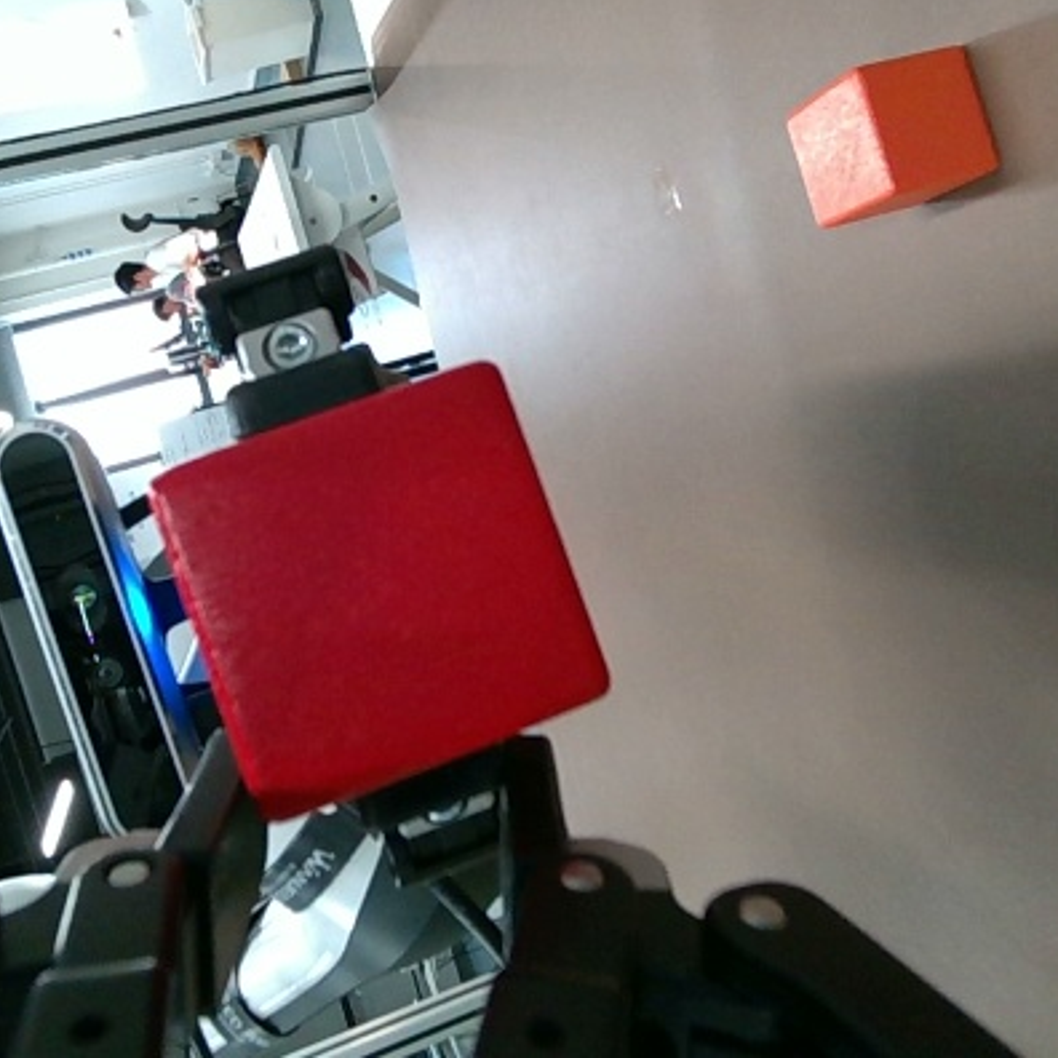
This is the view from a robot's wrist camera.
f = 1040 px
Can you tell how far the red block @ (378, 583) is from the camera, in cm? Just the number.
16.0

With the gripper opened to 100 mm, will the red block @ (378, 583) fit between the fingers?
Yes.

